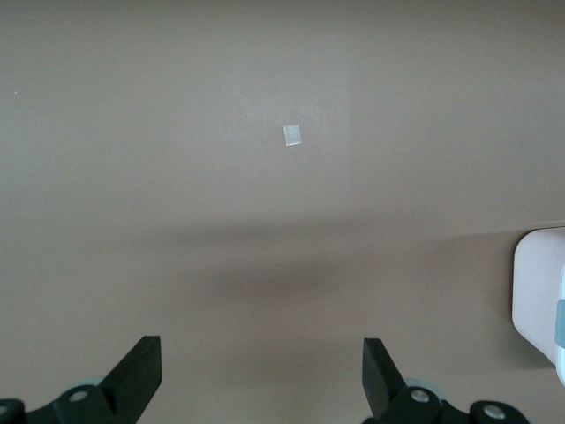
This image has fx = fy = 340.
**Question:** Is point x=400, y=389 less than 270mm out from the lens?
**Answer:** Yes.

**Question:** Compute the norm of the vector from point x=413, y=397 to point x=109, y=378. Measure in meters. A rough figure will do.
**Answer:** 0.10m.

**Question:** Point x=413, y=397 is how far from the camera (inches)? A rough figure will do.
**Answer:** 4in.

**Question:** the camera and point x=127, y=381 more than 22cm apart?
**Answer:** No.

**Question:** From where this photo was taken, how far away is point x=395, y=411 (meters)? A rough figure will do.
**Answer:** 0.10m.

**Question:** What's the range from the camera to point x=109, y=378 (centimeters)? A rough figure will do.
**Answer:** 12cm.

